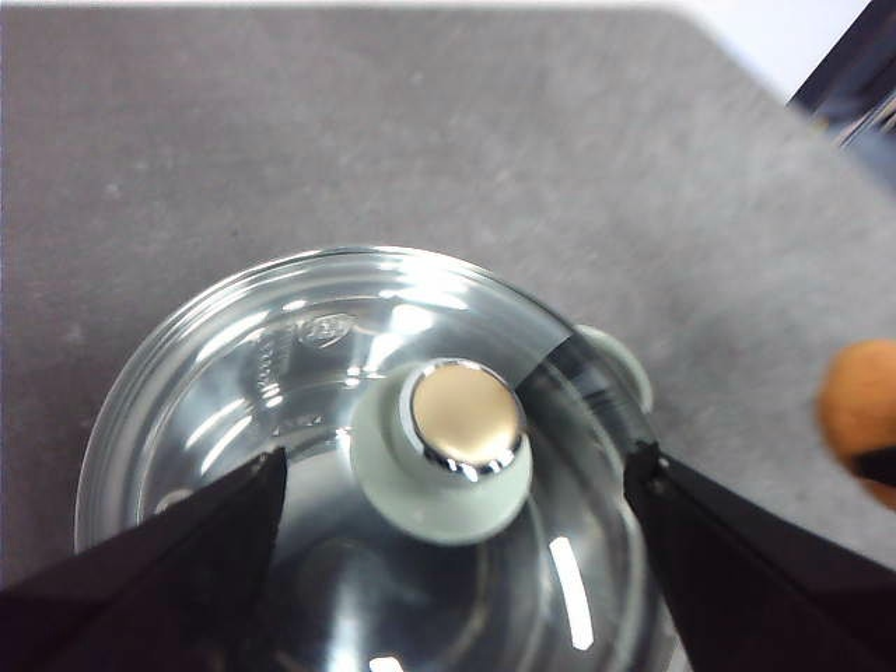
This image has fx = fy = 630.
(1) Is the knob too wide for gripper fingers that max out at 10cm?
Solution: No
(2) Given the location of the lid near (x=352, y=448), what camera-frame translation (left/right, up/down, forward/back) would bring the knob near (x=448, y=445) to it? Give it in cm.
Solution: left by 3.6, down by 0.5, forward by 2.1
